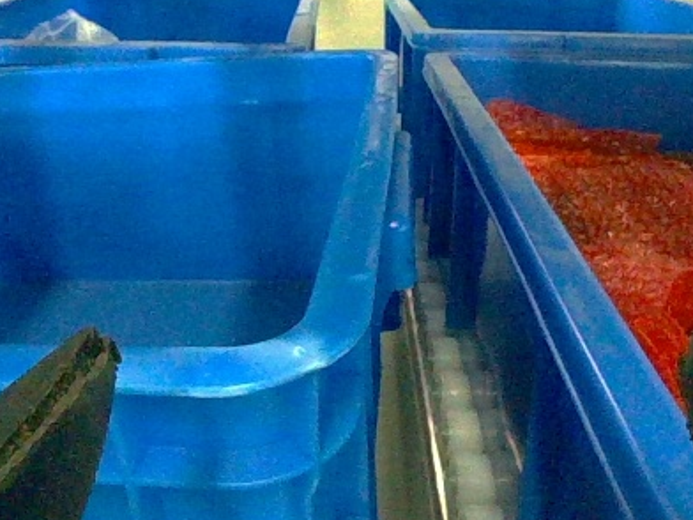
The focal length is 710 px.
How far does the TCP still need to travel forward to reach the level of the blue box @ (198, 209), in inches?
~13.2 inches.

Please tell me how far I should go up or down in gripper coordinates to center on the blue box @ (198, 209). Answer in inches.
Down 7.3 inches.

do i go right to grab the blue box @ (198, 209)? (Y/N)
N.

